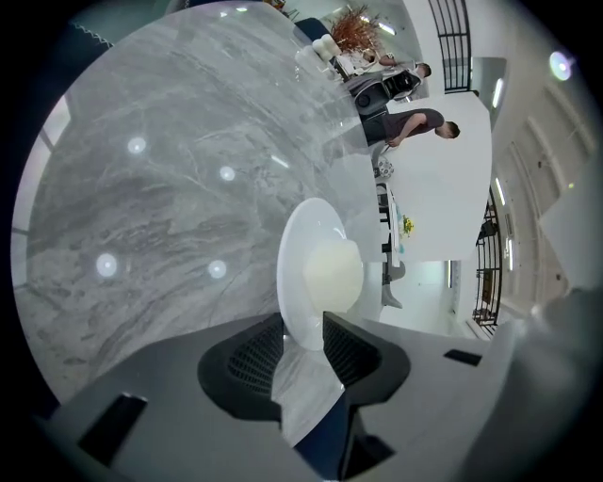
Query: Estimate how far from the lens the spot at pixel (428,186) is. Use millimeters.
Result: 2042 millimeters.
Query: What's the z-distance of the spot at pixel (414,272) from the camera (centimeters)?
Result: 370.6 centimeters.
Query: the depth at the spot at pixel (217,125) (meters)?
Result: 0.072 meters.
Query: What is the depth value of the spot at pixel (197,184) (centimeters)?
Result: 6.6 centimeters.
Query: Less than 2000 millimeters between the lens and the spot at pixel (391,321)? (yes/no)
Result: No.
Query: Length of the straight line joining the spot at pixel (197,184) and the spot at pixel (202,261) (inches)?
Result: 1.7 inches.
